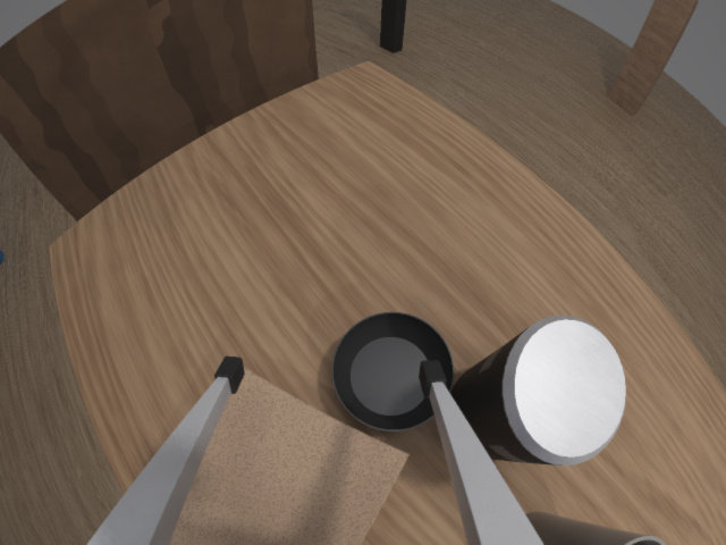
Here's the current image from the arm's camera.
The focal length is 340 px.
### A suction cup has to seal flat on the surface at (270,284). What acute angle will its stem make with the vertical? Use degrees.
0

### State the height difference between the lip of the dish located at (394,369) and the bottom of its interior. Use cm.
2.2

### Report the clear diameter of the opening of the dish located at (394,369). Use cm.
8.0

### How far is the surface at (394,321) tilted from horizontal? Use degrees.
66

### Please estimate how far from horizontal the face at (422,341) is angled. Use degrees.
58

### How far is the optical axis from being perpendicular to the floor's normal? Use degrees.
63

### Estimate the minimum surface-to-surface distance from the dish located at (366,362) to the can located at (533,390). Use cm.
0.4

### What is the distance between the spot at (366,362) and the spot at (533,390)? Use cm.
13.3

